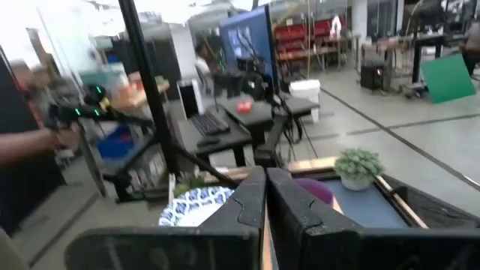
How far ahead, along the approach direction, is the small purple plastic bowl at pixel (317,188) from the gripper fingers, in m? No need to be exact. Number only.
0.35
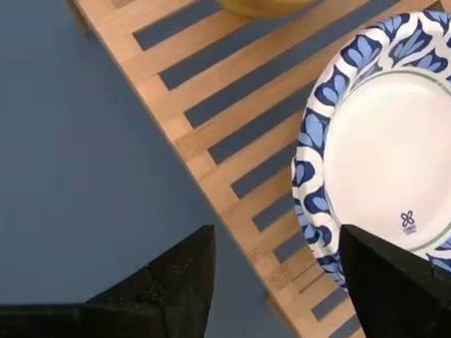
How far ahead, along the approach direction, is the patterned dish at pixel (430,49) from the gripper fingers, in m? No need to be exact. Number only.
0.13
